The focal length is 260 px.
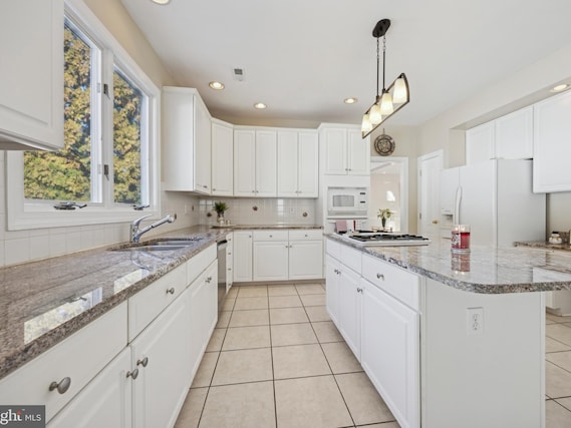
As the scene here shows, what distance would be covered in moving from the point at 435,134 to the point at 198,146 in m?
3.78

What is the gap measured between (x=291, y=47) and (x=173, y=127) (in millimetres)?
1491

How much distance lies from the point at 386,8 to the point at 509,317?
2.30 metres

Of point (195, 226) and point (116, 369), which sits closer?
point (116, 369)

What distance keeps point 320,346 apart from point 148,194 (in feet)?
6.88

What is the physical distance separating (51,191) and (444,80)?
393cm

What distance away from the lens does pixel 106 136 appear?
1907 millimetres

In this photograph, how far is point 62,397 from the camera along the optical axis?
580mm

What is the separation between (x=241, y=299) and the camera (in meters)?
3.31

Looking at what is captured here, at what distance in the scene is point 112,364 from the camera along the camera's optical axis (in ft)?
2.52

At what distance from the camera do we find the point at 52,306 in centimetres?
68

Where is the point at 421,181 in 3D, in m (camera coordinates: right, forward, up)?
(2.48, 4.55, 0.58)

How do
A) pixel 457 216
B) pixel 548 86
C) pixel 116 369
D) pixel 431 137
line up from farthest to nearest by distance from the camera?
pixel 431 137 > pixel 457 216 > pixel 548 86 > pixel 116 369

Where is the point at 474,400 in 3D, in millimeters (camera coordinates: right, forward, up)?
(834, 1100, -822)

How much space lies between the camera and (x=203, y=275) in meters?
1.89

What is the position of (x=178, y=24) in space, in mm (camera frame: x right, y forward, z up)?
(-921, 2280, 1641)

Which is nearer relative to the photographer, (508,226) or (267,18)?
(267,18)

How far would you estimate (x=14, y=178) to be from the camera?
1.16 metres

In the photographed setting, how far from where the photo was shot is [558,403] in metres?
1.42

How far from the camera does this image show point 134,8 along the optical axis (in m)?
2.11

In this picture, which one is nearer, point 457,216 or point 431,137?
point 457,216

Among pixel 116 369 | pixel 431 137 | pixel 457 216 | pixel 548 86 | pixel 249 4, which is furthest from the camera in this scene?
pixel 431 137

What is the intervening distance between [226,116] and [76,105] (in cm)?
288
